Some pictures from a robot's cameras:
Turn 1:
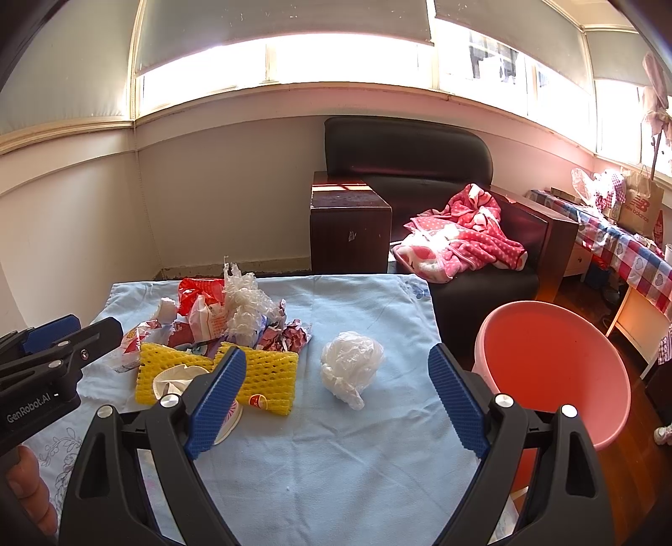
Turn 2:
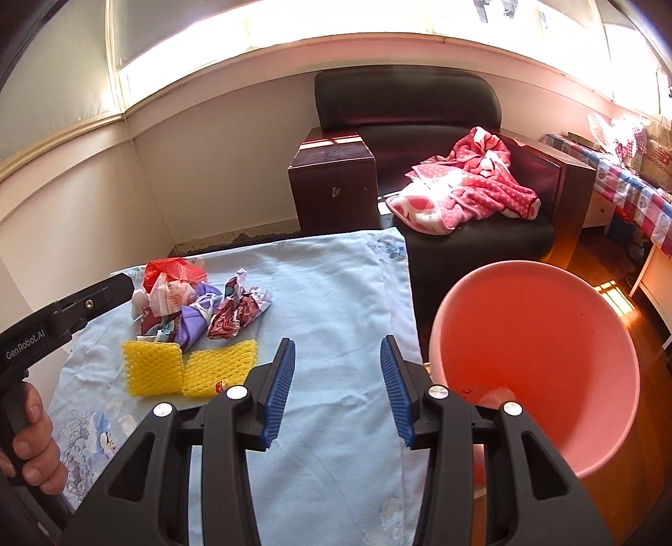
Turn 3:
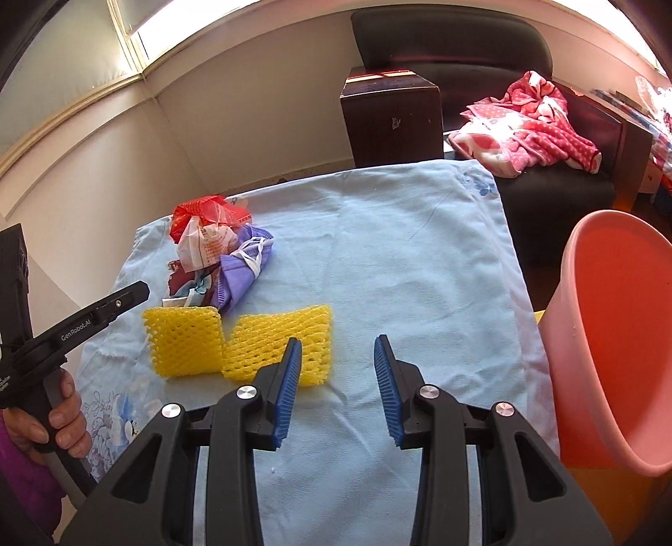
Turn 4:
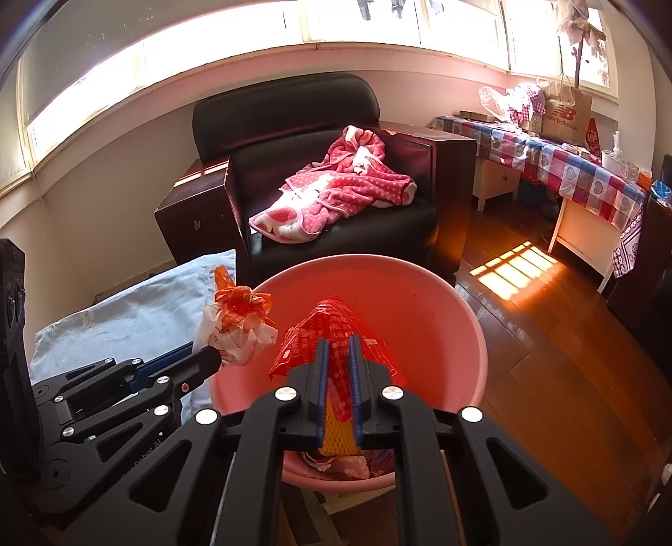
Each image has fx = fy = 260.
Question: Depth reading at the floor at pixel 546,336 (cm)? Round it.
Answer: roughly 67cm

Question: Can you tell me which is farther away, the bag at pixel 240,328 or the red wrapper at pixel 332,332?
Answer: the bag

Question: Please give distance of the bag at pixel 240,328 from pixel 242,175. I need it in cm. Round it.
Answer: roughly 89cm

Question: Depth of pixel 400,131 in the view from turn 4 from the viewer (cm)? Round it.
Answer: roughly 76cm

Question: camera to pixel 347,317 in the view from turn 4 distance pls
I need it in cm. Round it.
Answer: roughly 14cm

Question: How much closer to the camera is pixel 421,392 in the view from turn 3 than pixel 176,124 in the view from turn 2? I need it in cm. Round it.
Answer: 85cm

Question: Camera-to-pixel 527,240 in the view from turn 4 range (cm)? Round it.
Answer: roughly 110cm

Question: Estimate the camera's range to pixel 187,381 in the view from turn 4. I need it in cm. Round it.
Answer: roughly 12cm

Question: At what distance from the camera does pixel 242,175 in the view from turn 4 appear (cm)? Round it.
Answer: roughly 88cm

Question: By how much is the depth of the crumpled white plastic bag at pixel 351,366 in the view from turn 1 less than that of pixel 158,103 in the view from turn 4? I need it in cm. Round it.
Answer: 52cm

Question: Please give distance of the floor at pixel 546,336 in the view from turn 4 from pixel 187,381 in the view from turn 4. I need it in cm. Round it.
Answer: roughly 99cm

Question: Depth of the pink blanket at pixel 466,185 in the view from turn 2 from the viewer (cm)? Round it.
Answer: roughly 65cm

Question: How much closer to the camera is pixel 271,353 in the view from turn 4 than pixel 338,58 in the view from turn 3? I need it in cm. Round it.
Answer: 53cm

